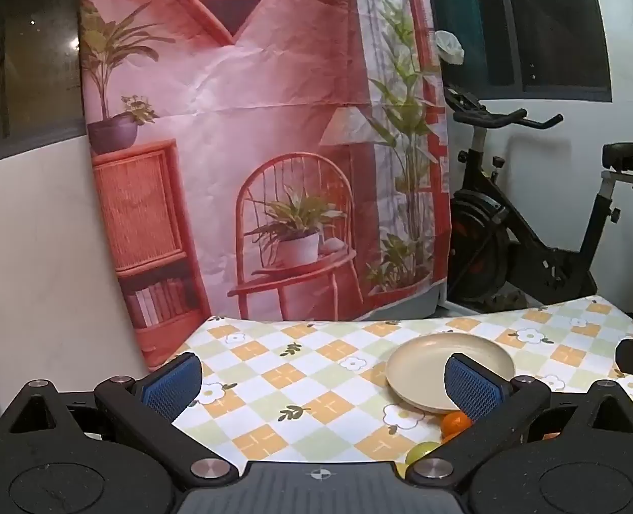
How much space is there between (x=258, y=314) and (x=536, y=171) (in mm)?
1348

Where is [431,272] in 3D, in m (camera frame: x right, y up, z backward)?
(0.478, -0.064, -1.518)

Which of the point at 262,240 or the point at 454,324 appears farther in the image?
the point at 262,240

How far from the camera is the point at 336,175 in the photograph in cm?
116.7

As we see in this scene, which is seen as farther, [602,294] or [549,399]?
[602,294]

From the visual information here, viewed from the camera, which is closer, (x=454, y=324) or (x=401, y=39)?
(x=454, y=324)

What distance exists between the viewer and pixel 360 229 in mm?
1268

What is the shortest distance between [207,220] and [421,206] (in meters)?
0.829

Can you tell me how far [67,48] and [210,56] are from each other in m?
0.588

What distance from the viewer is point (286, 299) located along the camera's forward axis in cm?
115.4

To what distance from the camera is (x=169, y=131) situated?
854mm

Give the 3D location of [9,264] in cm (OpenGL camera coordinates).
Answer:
(-97.9, -1.2, -91.0)

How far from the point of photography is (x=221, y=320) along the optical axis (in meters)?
0.806

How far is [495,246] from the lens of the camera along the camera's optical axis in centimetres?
145.0

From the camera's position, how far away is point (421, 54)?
1273 mm

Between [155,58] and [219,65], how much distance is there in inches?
6.89

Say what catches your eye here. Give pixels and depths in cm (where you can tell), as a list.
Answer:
- green fruit (421, 452)
- plate (426, 363): 56.4 cm

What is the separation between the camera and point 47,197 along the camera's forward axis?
3.136ft
